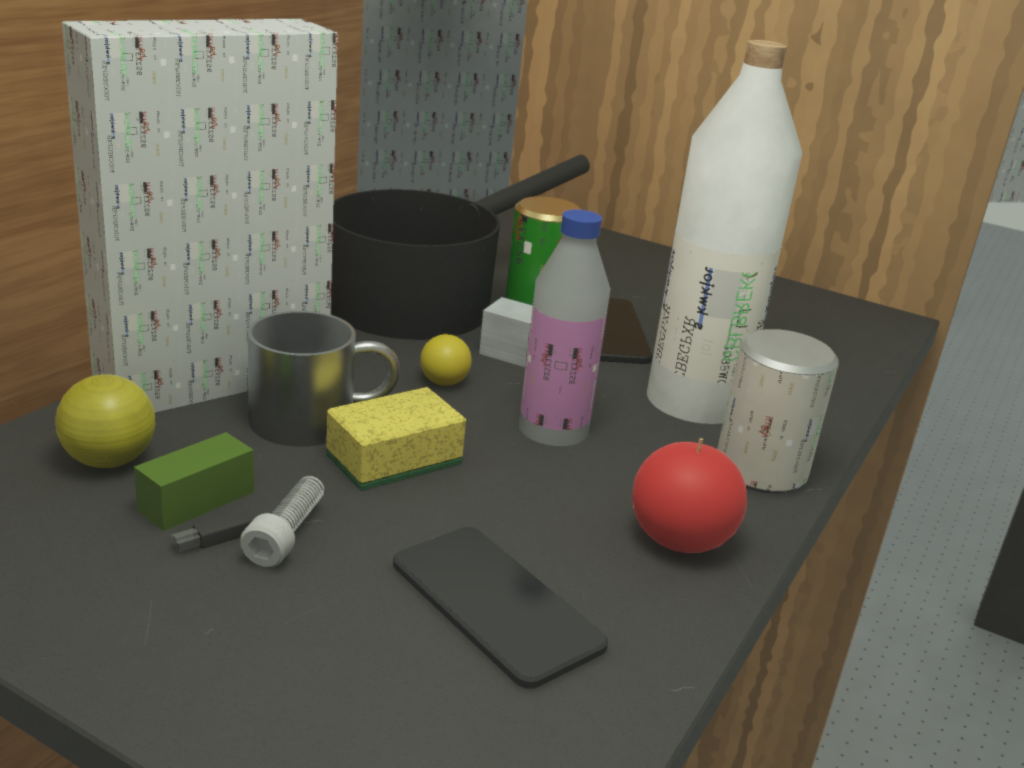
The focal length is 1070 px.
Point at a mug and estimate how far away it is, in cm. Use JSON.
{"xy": [305, 380], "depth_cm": 80.0}
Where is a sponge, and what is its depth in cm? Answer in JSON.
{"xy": [394, 438], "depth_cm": 77.4}
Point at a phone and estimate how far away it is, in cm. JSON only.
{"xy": [501, 606], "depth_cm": 66.5}
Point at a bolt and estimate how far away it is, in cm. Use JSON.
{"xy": [280, 525], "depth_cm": 68.3}
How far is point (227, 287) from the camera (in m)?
0.84
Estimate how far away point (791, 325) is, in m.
1.15
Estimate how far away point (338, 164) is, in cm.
152.2
